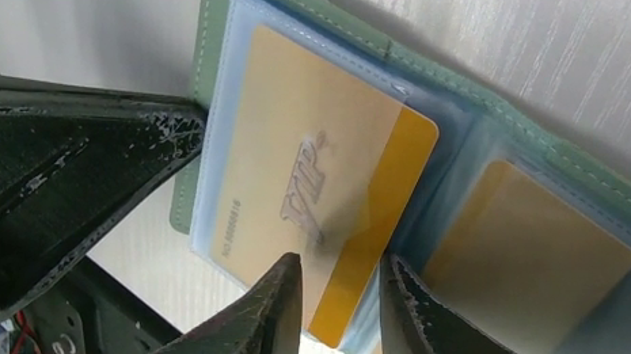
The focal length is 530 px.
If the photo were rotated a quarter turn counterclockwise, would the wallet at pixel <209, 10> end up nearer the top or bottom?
bottom
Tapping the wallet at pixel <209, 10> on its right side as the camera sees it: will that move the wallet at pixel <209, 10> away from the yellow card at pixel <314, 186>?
yes
